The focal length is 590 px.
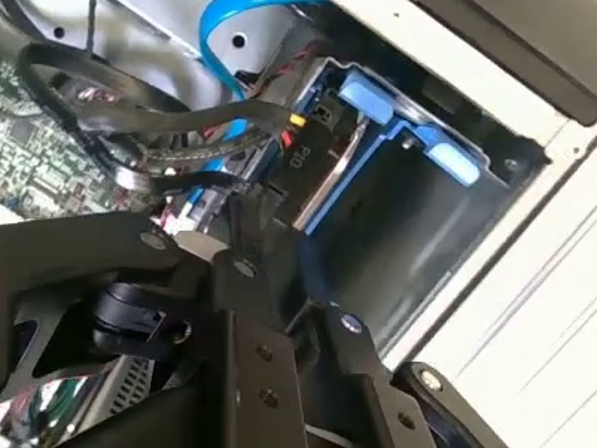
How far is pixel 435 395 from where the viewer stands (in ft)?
0.37

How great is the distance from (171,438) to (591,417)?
383mm

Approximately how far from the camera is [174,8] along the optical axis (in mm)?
222

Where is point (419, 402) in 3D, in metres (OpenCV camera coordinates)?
(0.023, 0.034, 0.112)

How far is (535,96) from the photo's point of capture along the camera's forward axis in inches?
6.51

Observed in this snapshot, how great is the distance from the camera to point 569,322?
0.37 meters

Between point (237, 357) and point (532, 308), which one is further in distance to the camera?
point (532, 308)

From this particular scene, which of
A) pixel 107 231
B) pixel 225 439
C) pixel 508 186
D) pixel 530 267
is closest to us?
pixel 225 439

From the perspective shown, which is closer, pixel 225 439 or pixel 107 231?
pixel 225 439

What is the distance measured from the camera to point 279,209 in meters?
0.19

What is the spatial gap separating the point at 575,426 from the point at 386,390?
34.7cm

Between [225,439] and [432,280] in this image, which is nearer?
[225,439]

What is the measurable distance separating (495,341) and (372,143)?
0.21 metres

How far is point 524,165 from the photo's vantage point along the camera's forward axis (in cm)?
17.7

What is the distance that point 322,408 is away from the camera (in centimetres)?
10.7

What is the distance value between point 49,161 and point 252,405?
0.28 metres

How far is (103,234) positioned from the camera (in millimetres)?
103

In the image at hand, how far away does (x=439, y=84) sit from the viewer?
0.17 m

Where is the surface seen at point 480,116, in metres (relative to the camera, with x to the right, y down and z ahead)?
(0.052, -0.031, 0.180)

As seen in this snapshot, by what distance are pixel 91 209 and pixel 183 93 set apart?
0.08 m

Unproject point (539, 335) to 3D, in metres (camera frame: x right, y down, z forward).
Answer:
(0.147, 0.069, 0.371)

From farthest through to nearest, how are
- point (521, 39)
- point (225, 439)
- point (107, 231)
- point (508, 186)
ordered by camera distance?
point (508, 186), point (521, 39), point (107, 231), point (225, 439)

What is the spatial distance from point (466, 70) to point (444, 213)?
2.61 inches
